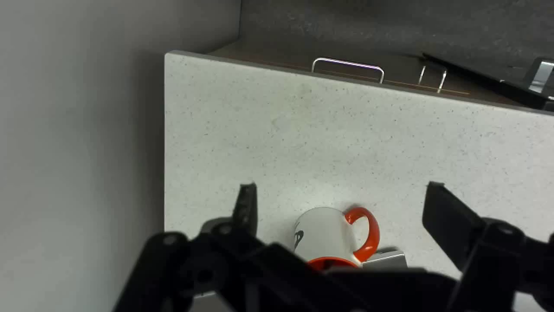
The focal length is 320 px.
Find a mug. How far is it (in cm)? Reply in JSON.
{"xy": [326, 248], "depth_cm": 35.8}
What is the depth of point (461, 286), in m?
0.078
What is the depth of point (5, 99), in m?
0.294
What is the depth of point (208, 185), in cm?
43.3
